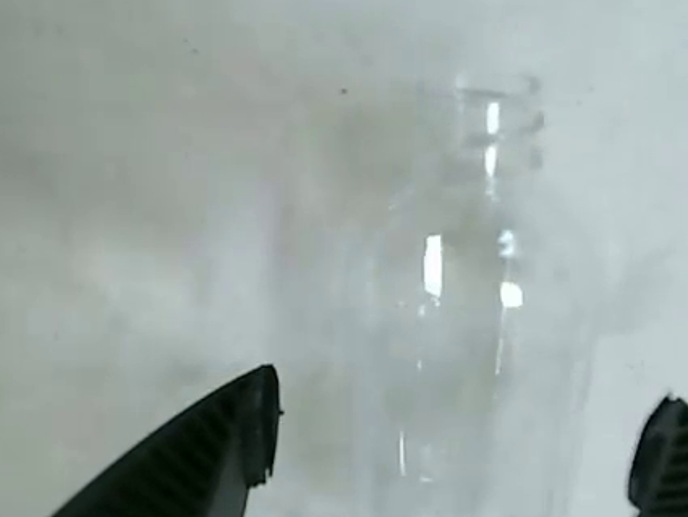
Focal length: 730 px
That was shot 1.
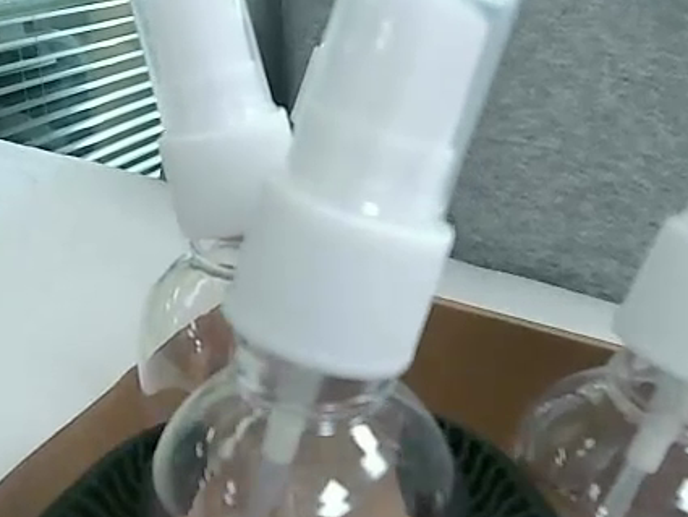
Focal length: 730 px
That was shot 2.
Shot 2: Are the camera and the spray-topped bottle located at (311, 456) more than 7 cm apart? yes
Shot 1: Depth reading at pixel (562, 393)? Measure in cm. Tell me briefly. 15.7 cm or so.
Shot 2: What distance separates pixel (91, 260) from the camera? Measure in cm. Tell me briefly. Roughly 32.6 cm from the viewpoint.
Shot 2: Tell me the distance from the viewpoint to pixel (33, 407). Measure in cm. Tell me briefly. Around 24.2 cm.
